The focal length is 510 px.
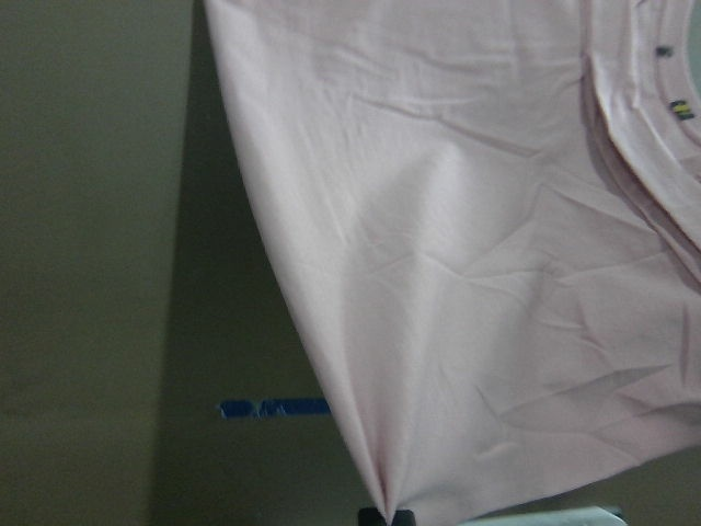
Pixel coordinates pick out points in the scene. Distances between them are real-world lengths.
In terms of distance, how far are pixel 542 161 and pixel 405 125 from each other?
0.352 feet

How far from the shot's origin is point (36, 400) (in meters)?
0.29

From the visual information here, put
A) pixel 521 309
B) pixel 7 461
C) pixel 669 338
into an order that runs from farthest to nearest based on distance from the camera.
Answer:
pixel 669 338
pixel 521 309
pixel 7 461

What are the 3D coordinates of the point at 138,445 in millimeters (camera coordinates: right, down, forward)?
(-125, 106, 300)

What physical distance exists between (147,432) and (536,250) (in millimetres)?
276

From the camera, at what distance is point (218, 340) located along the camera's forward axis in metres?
0.31

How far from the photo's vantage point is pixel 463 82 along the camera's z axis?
348 mm

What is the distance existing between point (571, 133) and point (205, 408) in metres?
0.32

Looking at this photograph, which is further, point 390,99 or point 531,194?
point 531,194

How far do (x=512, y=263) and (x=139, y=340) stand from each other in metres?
0.24

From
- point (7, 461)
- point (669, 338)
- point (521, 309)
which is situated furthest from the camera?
point (669, 338)

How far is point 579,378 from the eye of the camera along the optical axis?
346 mm

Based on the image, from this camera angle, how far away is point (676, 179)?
0.38 metres

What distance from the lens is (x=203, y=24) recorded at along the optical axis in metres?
0.31

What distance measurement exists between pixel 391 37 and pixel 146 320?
235 mm

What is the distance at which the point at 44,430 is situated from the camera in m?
0.29

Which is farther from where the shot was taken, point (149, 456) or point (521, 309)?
point (521, 309)

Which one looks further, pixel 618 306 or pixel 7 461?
pixel 618 306

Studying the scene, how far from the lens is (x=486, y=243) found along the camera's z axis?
13.36 inches

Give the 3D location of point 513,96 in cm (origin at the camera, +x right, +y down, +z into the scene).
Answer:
(11.4, -11.9, 35.9)

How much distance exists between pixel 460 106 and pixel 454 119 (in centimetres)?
1.1

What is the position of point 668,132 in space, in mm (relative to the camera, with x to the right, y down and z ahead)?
(242, -102, 386)

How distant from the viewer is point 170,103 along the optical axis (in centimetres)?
30.5
